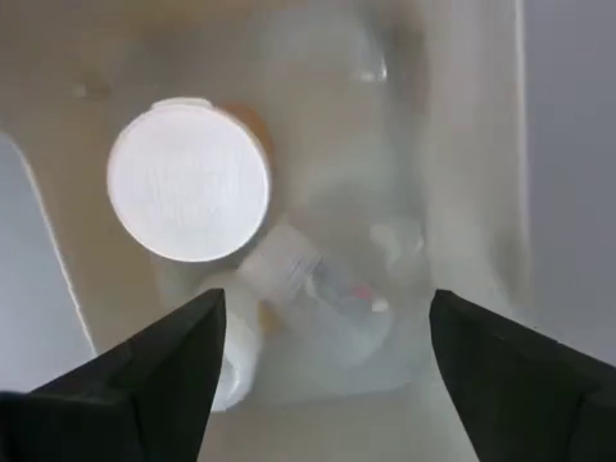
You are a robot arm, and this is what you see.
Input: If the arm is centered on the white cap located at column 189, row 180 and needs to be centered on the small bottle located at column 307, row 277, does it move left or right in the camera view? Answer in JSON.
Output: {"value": "right"}
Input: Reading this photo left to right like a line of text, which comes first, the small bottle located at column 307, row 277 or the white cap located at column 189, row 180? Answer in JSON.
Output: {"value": "the white cap"}
